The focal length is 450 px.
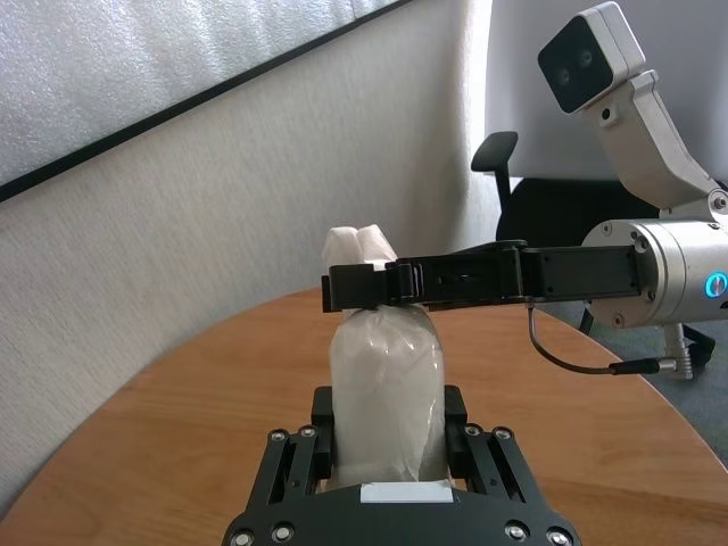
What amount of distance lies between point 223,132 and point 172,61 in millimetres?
110

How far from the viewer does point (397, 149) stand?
3.147 feet

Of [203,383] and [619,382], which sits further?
[203,383]

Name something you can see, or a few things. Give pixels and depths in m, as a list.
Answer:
- black office chair (535, 204): 1.229 m
- bag (385, 387): 0.146 m

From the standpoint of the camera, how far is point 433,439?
142mm

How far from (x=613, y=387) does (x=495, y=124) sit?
41.19 inches

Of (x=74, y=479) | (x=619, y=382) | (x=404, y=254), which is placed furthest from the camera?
(x=404, y=254)

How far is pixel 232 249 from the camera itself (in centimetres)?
61.9

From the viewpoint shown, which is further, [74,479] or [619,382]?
[74,479]

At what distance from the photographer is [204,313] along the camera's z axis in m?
0.59

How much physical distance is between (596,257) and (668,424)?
0.754ft

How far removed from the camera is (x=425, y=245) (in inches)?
46.20

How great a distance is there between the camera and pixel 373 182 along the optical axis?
0.90 meters

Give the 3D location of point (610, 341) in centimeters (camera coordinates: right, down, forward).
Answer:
(79.0, 20.1, 139.3)

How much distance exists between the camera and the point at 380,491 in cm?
10.7

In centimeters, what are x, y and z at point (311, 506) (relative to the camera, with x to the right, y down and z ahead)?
(-1.1, 5.4, 10.4)

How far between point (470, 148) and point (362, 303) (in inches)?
50.47

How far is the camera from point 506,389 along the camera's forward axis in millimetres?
399
